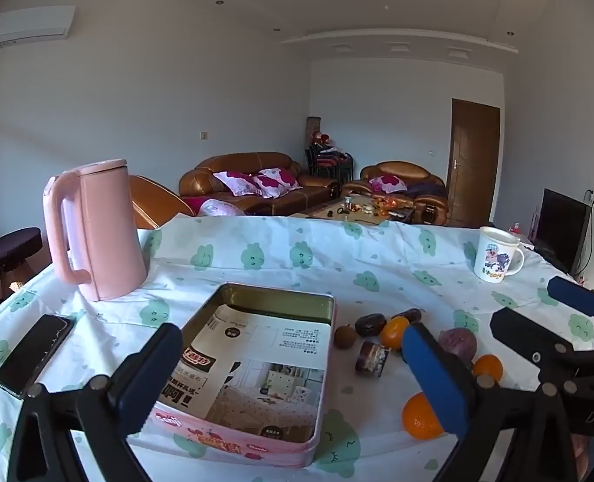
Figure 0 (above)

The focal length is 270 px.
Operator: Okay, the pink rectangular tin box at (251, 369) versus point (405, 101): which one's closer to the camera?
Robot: The pink rectangular tin box at (251, 369).
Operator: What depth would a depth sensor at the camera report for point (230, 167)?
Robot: 2.91 m.
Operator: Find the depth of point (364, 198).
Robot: 2.78 m.
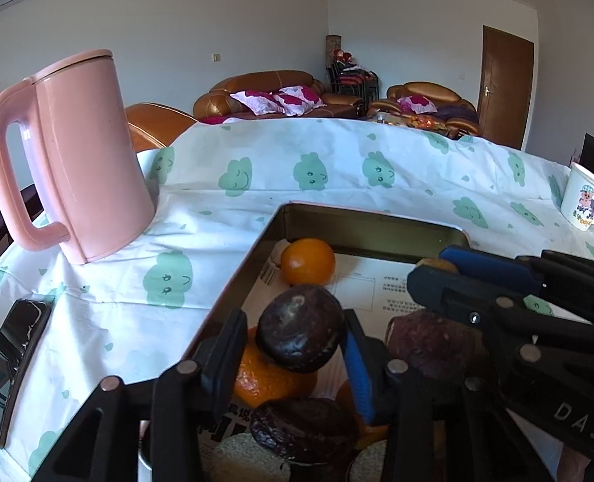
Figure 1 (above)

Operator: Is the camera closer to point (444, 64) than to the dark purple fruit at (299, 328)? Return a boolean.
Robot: False
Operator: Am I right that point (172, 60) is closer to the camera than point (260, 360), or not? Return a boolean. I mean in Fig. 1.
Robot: False
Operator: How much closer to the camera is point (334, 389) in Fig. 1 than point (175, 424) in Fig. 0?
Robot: 0.02 m.
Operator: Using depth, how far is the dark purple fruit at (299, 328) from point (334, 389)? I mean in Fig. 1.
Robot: 0.07 m.
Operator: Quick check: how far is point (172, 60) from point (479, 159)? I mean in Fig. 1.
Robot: 2.64 m.
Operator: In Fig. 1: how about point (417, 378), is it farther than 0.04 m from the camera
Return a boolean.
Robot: True
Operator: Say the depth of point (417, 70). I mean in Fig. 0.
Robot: 3.51 m.
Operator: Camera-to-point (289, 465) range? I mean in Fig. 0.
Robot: 0.15 m.
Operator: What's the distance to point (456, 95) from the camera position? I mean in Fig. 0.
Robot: 3.34 m.
